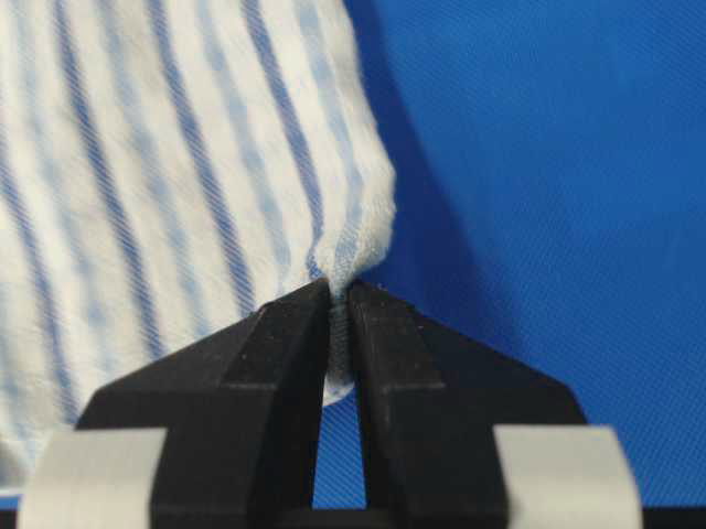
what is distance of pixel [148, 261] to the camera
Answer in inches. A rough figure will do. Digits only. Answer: 8
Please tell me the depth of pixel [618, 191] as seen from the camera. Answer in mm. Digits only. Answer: 191
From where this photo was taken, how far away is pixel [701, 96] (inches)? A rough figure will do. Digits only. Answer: 8
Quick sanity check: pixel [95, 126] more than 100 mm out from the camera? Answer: yes
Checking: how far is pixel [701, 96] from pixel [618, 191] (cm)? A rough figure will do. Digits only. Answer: 3
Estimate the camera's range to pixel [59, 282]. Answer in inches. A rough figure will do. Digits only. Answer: 8
